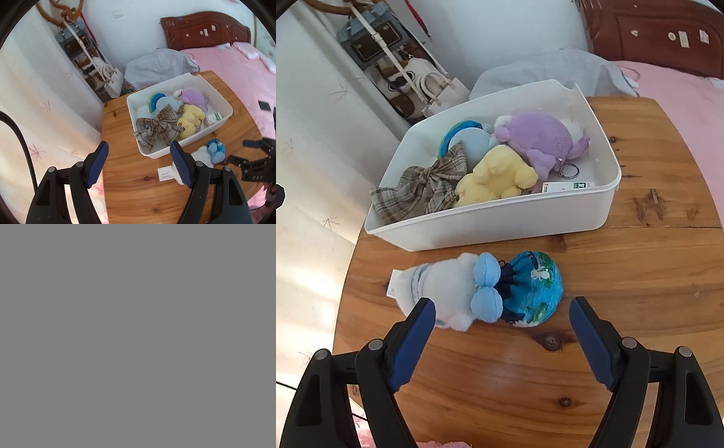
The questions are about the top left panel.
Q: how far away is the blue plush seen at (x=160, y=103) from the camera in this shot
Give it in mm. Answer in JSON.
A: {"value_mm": 348}
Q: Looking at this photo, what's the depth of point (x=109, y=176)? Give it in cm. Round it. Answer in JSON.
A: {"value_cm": 31}
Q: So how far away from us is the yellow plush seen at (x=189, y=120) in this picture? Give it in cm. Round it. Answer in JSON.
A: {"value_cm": 28}
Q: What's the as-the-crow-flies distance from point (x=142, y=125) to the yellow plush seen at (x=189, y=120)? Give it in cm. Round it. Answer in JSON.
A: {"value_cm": 15}
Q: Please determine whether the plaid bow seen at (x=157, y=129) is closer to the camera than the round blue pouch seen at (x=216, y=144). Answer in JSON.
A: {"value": false}
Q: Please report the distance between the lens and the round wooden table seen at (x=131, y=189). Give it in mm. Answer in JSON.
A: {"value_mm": 270}
